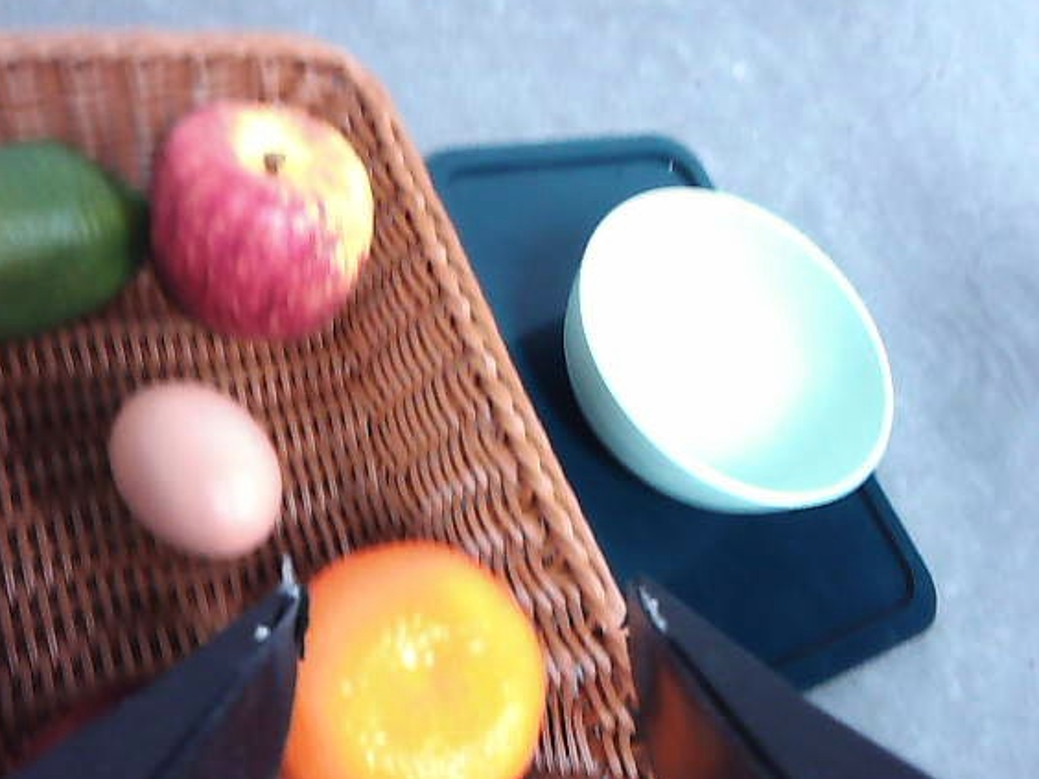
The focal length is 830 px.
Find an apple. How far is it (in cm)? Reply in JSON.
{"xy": [262, 216], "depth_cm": 24.9}
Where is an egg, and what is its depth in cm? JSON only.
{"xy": [194, 468], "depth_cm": 23.9}
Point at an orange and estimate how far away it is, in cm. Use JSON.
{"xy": [415, 693], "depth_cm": 21.3}
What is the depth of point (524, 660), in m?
0.228
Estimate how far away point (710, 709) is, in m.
0.091
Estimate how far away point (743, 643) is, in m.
0.333
